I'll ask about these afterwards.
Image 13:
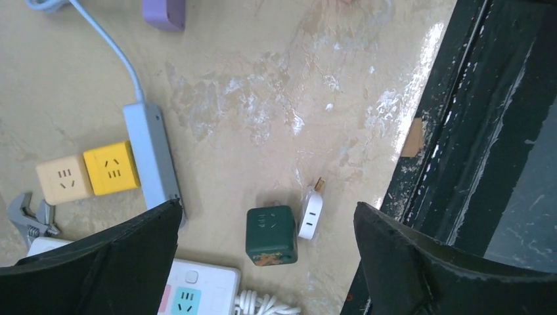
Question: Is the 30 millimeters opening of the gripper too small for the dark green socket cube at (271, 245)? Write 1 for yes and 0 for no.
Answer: 1

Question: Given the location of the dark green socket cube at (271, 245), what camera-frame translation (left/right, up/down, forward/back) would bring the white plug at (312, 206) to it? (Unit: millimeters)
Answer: 46 millimeters left; 45 millimeters down; 1 millimeter back.

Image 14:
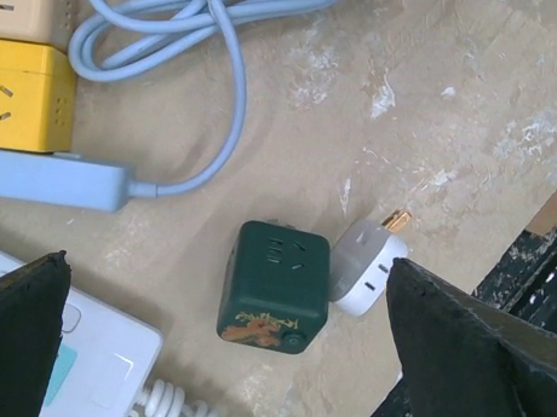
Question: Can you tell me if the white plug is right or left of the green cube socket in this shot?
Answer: Right.

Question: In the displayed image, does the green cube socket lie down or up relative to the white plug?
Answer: Down.

